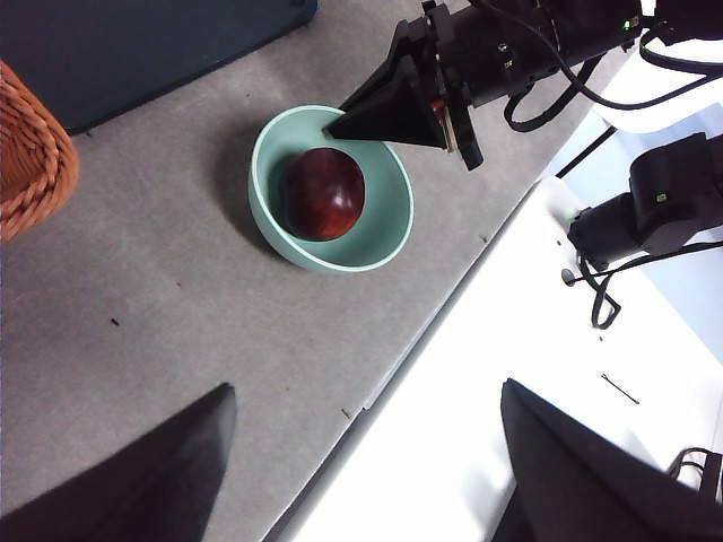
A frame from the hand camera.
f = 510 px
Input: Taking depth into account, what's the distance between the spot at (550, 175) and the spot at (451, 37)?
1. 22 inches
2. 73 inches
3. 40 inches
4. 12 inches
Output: 4
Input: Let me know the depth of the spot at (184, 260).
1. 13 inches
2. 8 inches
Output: 1
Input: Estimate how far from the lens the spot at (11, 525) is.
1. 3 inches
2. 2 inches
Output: 1
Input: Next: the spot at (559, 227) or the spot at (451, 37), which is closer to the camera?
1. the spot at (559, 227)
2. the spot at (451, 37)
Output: 2
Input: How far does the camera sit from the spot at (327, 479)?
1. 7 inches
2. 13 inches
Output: 2
